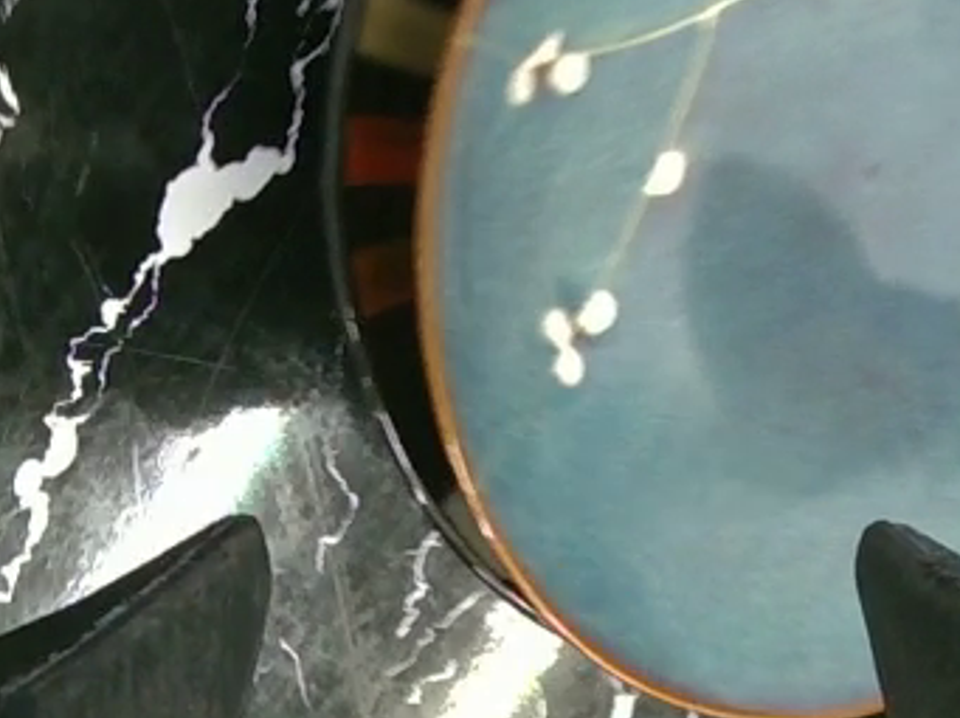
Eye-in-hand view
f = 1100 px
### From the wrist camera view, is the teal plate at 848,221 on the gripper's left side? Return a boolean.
false

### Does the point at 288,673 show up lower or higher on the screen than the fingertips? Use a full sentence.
In the photo, the point at 288,673 appears lower than the fingertips.

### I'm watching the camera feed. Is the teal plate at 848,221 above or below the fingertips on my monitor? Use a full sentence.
In the picture, the teal plate at 848,221 is above the fingertips.

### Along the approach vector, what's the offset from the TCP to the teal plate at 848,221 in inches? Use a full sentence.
The approach-axis offset between the TCP and the teal plate at 848,221 is 4.0 in.

